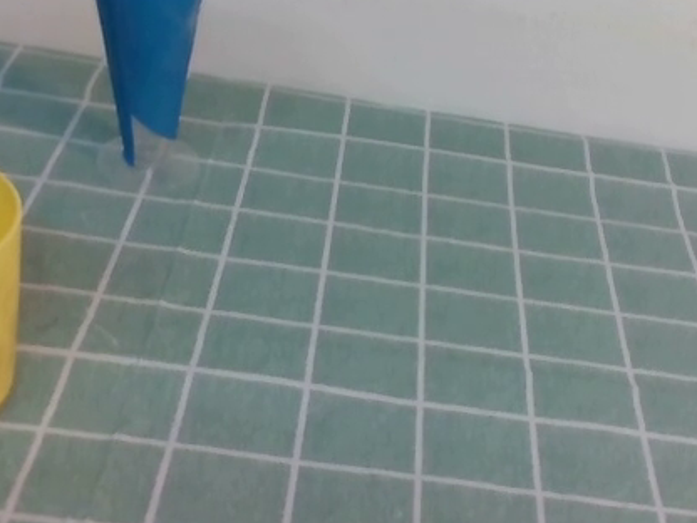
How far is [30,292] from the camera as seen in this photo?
46.5cm

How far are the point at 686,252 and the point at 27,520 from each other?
0.380 m

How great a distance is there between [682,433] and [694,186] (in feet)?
0.730

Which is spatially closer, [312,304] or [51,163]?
[312,304]

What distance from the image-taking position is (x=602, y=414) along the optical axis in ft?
1.496

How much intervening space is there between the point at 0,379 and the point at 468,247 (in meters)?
0.253

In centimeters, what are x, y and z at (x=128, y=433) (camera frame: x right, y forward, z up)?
(-8.8, 40.8, -6.9)

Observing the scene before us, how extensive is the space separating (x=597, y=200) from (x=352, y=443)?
257 millimetres

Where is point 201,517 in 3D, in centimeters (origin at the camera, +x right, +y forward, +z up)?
(-5.5, 38.1, -9.6)

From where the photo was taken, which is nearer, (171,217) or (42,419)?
(42,419)

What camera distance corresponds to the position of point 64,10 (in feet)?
2.078

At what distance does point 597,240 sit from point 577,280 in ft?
0.144

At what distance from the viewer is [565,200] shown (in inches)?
23.38

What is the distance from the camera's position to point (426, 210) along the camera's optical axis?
22.24 inches

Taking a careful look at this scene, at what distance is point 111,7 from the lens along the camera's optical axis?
1.607 feet

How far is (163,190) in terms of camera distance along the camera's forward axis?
542mm

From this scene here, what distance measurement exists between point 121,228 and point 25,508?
17.5 centimetres

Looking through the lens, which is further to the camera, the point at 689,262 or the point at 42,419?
the point at 689,262

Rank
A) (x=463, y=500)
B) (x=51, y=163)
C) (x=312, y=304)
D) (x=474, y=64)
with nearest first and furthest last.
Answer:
(x=463, y=500) → (x=312, y=304) → (x=51, y=163) → (x=474, y=64)

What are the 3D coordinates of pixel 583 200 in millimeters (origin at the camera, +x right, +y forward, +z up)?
(139, 597, 36)

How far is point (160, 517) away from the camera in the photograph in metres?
0.378

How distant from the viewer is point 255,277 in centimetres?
49.6

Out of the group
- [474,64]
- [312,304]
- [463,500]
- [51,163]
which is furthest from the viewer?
[474,64]
